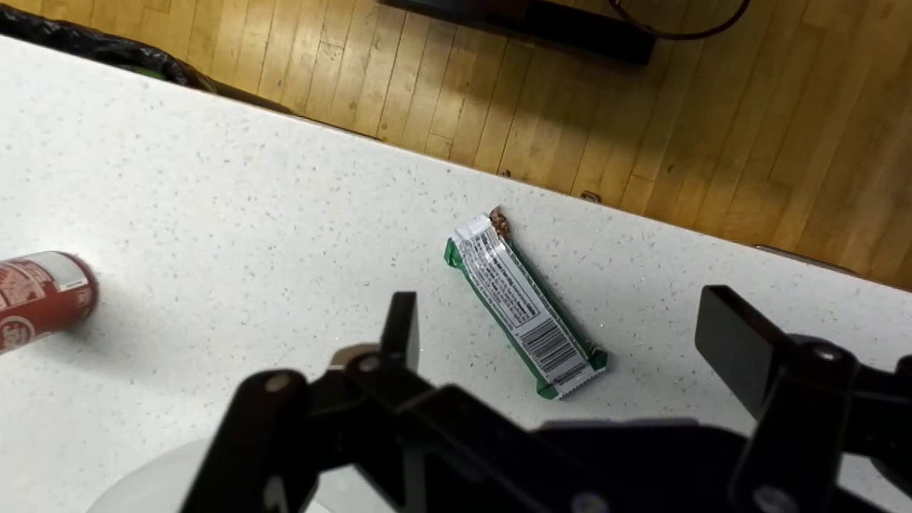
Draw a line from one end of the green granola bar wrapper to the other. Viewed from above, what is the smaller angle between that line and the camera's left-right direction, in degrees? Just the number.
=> 54
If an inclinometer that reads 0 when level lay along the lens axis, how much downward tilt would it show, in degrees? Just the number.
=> 79
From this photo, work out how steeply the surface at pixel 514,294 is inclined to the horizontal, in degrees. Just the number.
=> 1
